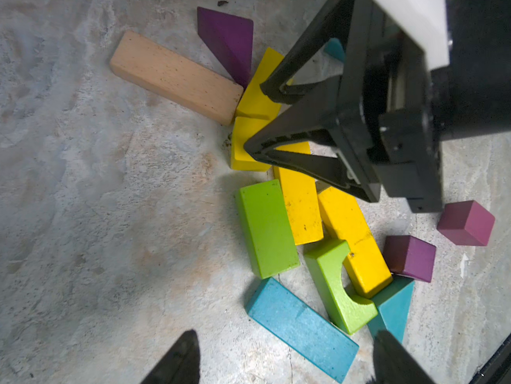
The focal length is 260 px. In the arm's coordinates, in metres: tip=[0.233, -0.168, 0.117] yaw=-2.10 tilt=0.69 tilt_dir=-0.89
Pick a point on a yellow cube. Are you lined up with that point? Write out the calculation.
Yellow cube: pixel (299, 184)
Where the gripper would land, going straight down: (244, 286)
Offset right in the picture ≈ 0.038 m
Offset up in the picture ≈ 0.073 m
Picture right, in the arm's axes = (cos(yaw), sin(yaw)) = (cos(-2.10), sin(-2.10)) = (-0.505, -0.863)
Picture up, in the arm's axes = (-sin(yaw), cos(yaw)) = (0.863, -0.505)
Move = offset right × picture right + offset up × picture up = 0.038 × (-0.505, -0.863) + 0.073 × (0.863, -0.505) = (0.044, -0.070) m
Target = tip + move = (0.233, -0.168) + (0.044, -0.070) = (0.277, -0.238) m
Distance to move = √(0.044² + (-0.070)²) = 0.083 m
Lined up (within 0.02 m)? 0.083 ≥ 0.02, so no
